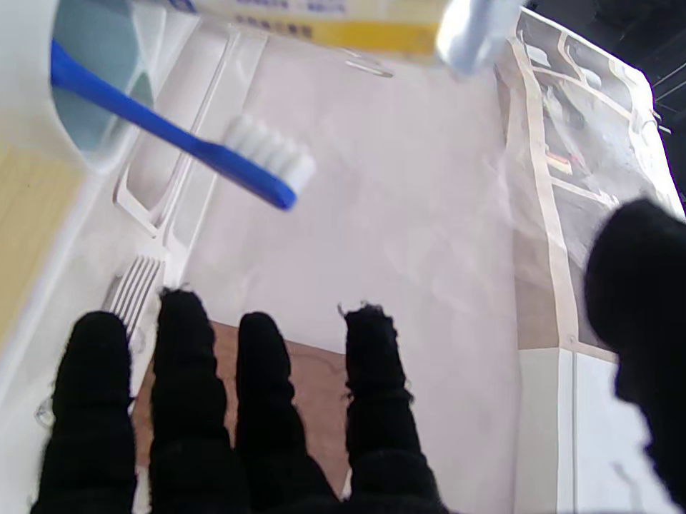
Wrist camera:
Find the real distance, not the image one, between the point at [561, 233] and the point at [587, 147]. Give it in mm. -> 262 mm
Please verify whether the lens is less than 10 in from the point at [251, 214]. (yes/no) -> no
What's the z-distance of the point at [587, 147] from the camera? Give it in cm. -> 87.7 cm
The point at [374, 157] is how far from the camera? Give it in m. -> 0.678 m
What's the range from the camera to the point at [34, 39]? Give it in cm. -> 8.8 cm
